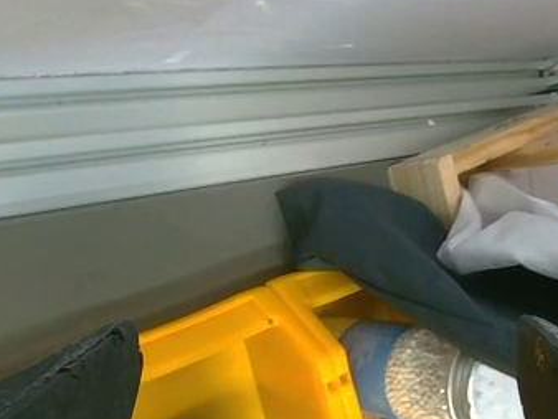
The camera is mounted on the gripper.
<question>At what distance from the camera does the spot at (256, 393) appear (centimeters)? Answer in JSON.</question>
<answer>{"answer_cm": 41.1}</answer>
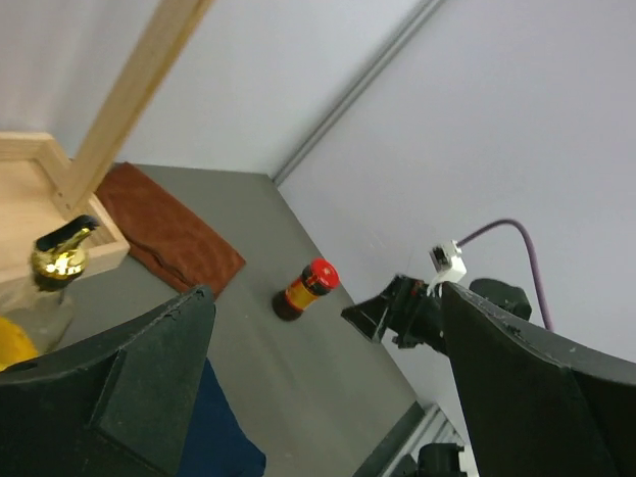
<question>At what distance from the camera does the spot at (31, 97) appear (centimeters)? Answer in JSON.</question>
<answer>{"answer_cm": 57.7}</answer>
